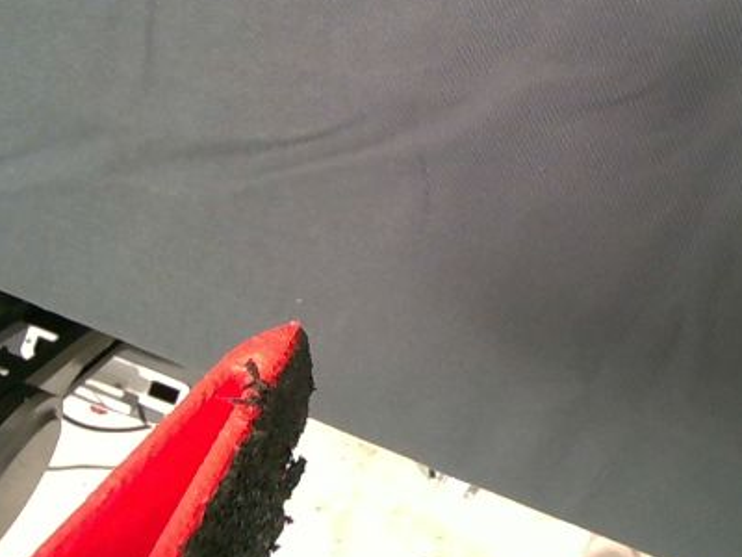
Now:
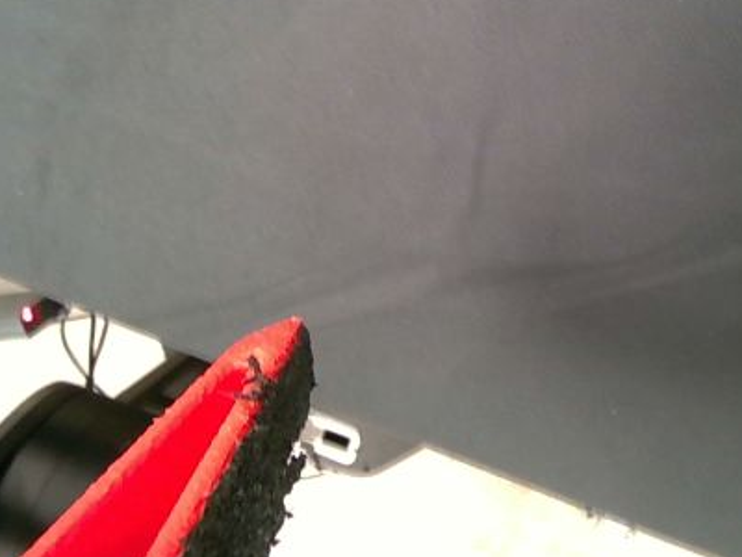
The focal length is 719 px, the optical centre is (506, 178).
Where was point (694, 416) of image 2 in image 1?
[375, 308]
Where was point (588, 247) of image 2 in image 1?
[263, 125]
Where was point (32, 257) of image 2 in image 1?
out of view
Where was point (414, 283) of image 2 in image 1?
[88, 154]
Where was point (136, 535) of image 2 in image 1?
on the gripper
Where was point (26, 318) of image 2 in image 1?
out of view
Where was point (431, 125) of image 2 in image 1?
out of view
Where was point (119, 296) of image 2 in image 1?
out of view
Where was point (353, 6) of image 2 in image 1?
out of view
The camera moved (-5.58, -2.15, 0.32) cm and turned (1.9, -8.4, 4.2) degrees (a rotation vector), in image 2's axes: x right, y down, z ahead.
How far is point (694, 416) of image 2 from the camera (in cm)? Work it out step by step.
Same point in image 1: (375, 308)
Lens distortion: small
Corrected for the turn = (375, 308) rotated by (-1.9, 8.4, -4.2) degrees = (492, 336)
Shift in x = 492 − 694 = -202 px
Pixels from centre = 492 − 506 = -14 px
Depth = (focal length × move right − pixels from centre × move ahead) / shift = (719 × (-5.58) − (-14) × 0.32) / (-202) = (-4012.02 − (-4.48)) / (-202) = -4007.54 / (-202) = 19.8 cm
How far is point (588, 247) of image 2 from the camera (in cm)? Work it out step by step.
Same point in image 1: (263, 125)
Lens distortion: small
Corrected for the turn = (263, 125) rotated by (-1.9, 8.4, -4.2) degrees = (374, 164)
Shift in x = 374 − 588 = -214 px
Pixels from centre = 374 − 506 = -132 px
Depth = (focal length × move right − pixels from centre × move ahead) / shift = (719 × (-5.58) − (-132) × 0.32) / (-214) = (-4012.02 − (-42.24)) / (-214) = -3969.78 / (-214) = 18.6 cm
